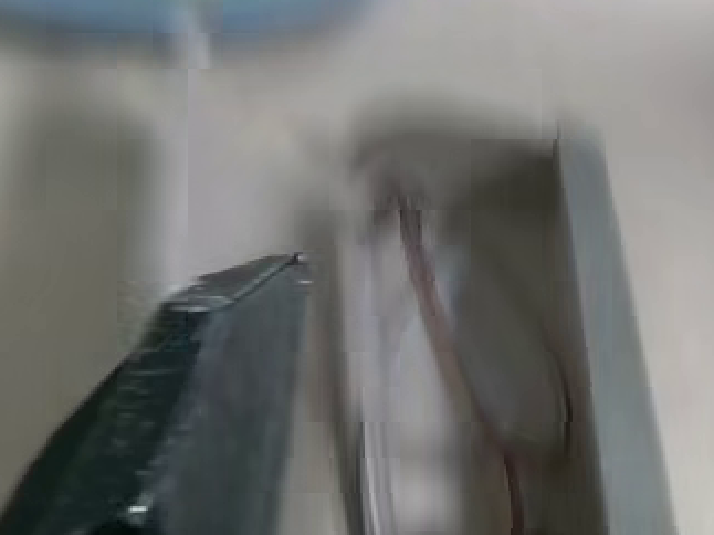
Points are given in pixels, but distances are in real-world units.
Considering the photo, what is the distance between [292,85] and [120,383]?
0.429 ft

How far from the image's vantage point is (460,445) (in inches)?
6.41

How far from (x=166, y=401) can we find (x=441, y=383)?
0.332 feet

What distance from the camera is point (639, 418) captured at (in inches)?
6.59

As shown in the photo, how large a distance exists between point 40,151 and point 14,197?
11 mm

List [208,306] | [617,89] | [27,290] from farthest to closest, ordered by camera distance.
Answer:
1. [617,89]
2. [27,290]
3. [208,306]

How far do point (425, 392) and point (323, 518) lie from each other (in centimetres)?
3.1

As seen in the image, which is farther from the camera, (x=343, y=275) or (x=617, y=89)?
(x=617, y=89)

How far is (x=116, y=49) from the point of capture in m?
0.192

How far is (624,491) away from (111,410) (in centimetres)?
11.3

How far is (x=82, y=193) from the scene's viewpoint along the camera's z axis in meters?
0.173

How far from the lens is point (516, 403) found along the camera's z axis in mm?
170

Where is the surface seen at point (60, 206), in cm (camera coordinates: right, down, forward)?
(-5.5, -1.2, 17.1)

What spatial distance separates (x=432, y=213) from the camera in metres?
0.188

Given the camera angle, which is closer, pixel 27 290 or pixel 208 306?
pixel 208 306

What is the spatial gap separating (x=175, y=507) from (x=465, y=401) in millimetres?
106

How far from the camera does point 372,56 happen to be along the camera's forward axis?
0.207 m

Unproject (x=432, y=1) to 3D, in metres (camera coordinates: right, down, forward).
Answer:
(0.020, -0.070, 0.223)

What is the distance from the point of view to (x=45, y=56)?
186 millimetres

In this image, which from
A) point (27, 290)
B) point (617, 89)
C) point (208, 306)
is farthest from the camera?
point (617, 89)

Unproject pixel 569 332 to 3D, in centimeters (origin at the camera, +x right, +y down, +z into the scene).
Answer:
(4.3, 1.3, 17.6)

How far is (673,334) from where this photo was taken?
0.184 meters
